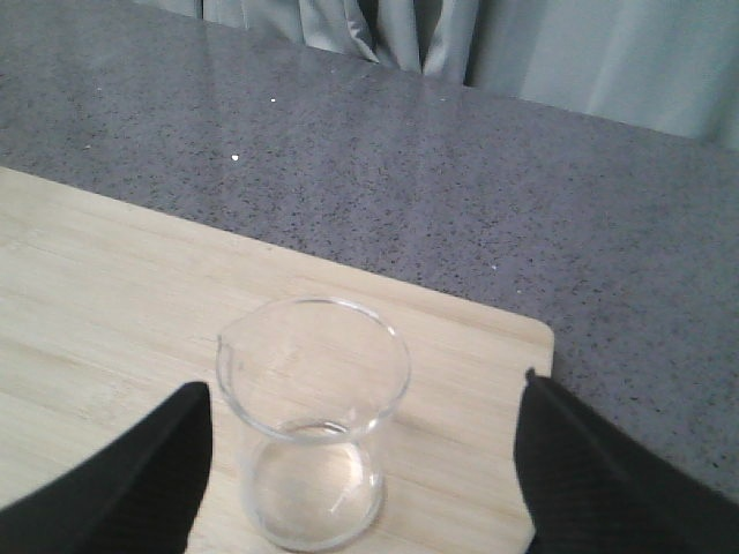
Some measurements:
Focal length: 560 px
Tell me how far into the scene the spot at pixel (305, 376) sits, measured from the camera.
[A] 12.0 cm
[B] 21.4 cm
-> [B]
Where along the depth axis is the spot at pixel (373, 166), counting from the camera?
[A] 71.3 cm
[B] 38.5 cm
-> [B]
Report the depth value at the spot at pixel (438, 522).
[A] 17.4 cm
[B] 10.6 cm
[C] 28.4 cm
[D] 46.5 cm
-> [A]
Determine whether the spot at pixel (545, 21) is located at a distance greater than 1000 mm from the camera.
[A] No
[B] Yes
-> [A]
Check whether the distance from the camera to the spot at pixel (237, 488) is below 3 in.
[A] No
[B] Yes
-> [A]
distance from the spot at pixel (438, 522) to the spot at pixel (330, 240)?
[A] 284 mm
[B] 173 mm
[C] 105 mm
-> [B]
